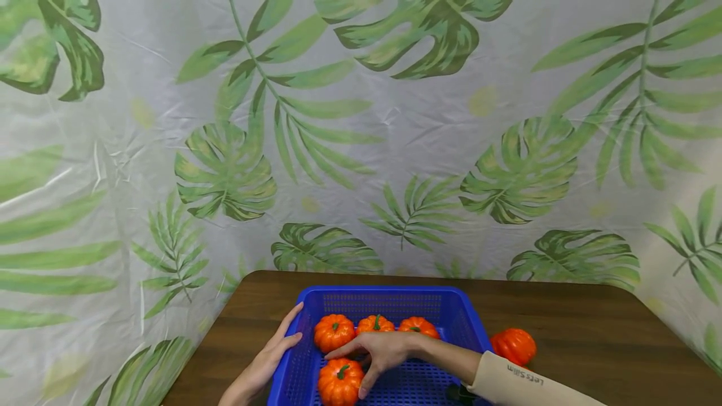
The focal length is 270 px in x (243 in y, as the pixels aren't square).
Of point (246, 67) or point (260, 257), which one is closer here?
point (246, 67)

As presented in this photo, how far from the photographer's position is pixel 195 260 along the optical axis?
1.854 ft

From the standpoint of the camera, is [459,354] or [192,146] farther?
[192,146]

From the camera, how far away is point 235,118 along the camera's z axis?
524 millimetres

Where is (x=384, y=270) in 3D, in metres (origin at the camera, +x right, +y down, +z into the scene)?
(0.079, 0.201, 0.749)

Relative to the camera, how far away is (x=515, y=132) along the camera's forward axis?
20.37 inches

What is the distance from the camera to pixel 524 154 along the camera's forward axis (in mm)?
536

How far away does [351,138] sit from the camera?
530 millimetres

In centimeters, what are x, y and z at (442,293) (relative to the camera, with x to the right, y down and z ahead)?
(18.3, 20.8, 57.6)

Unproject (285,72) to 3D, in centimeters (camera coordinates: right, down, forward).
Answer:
(-12.6, -26.3, 48.7)

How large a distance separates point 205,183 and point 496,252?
703 millimetres

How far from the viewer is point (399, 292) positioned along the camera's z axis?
0.582 m

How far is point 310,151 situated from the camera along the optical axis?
0.559 meters

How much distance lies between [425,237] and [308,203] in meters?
0.291

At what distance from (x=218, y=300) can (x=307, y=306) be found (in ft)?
0.836

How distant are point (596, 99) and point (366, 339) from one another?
1.947 feet

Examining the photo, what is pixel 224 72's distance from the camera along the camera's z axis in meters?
0.475

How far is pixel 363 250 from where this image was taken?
2.323 ft

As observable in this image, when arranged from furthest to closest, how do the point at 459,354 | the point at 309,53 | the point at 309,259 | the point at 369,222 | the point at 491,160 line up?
1. the point at 309,259
2. the point at 369,222
3. the point at 491,160
4. the point at 309,53
5. the point at 459,354

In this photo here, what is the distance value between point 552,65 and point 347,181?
0.415 m

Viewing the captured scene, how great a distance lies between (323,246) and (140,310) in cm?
38.2

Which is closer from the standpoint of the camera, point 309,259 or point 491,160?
point 491,160

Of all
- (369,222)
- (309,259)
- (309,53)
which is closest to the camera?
(309,53)
